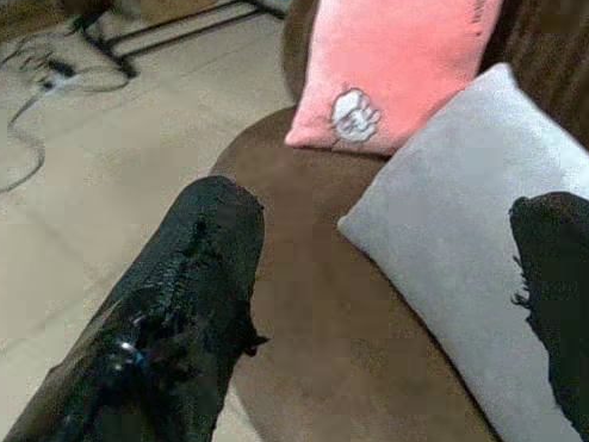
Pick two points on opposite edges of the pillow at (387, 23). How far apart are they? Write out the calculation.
Real size: about 23.9 cm
Opposite edges: (319, 10), (486, 42)
Size in pixels = sqrt((486 - 319)^2 + (42 - 10)^2) = 170 px
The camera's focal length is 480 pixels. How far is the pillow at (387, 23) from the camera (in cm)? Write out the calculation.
Depth = focal length * real size / size in pixels = 480 * 23.9 / 170 = 67.5 cm
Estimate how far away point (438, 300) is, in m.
0.46
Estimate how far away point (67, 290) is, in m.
1.00
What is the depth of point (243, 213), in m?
0.09
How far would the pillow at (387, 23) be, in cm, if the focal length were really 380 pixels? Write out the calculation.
Depth = focal length * real size / size in pixels = 380 * 23.9 / 170 = 53.4 cm
